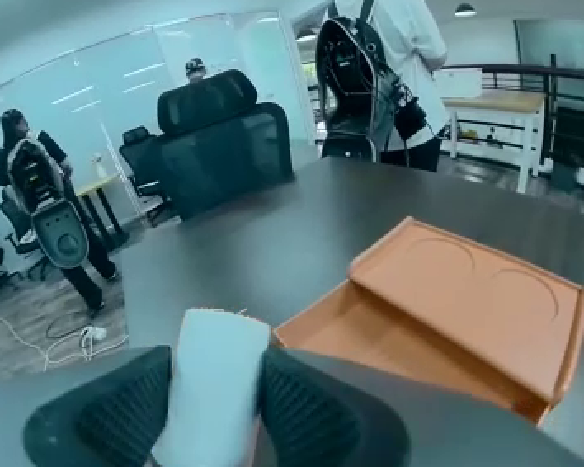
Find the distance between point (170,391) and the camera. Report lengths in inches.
3.7 in.
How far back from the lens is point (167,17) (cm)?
238.5 cm.
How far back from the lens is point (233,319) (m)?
0.102 m.
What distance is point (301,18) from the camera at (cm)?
337.8 cm.
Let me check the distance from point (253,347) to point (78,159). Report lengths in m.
3.520 m.
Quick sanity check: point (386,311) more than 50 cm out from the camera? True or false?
False.
